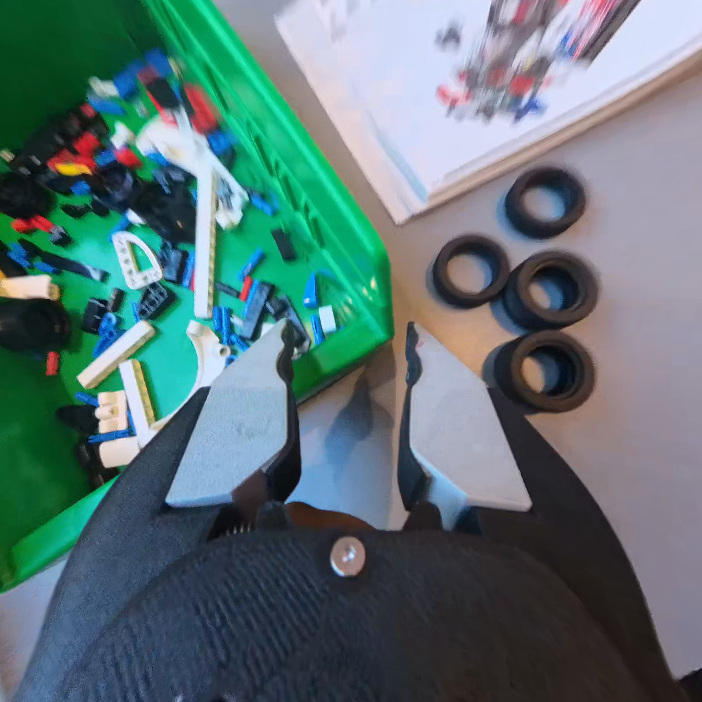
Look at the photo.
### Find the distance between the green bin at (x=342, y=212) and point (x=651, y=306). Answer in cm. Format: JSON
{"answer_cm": 19.7}

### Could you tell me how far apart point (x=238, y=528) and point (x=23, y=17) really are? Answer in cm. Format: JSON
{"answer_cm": 29.7}

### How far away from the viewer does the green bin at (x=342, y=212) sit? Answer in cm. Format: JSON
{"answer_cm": 9.0}

